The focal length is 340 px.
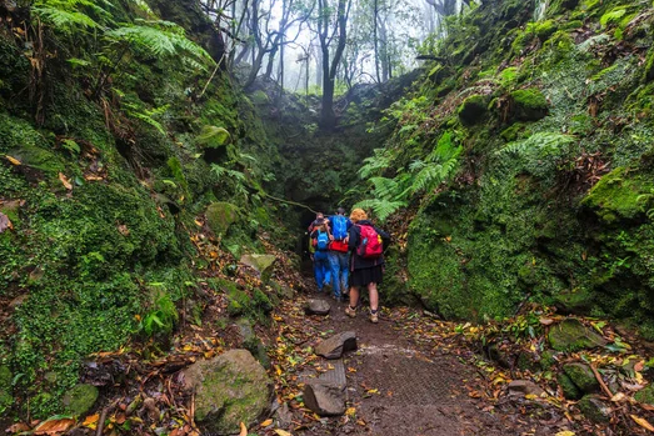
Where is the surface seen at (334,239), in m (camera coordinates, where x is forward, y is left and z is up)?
(7.37, -0.17, -0.45)

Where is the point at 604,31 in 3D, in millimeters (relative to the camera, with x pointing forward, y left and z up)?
(5522, -4754, 3191)

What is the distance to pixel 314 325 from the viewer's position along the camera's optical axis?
546 centimetres

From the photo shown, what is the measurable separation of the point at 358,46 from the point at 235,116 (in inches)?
378

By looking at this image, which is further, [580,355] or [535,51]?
[535,51]

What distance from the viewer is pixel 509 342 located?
3930mm

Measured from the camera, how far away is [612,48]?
501 cm

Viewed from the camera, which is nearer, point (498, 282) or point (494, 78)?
point (498, 282)

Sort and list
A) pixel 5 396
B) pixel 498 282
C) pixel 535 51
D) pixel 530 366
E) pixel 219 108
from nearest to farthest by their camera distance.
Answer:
pixel 5 396, pixel 530 366, pixel 498 282, pixel 535 51, pixel 219 108

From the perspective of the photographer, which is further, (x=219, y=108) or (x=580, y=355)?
(x=219, y=108)

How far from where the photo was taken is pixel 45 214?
271cm

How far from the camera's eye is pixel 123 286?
9.45ft

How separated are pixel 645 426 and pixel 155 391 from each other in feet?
12.1

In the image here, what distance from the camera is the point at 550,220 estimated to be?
14.1 ft

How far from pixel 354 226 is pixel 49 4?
476 centimetres

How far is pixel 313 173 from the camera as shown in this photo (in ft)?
42.1

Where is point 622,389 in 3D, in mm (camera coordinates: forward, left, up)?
(2820, -2498, -1446)

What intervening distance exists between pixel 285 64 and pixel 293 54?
4410 mm

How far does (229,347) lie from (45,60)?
329 cm

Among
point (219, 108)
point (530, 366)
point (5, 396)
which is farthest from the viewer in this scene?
point (219, 108)

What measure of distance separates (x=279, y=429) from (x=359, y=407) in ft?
2.74

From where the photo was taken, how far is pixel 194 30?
9.24m

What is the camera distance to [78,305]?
256 cm
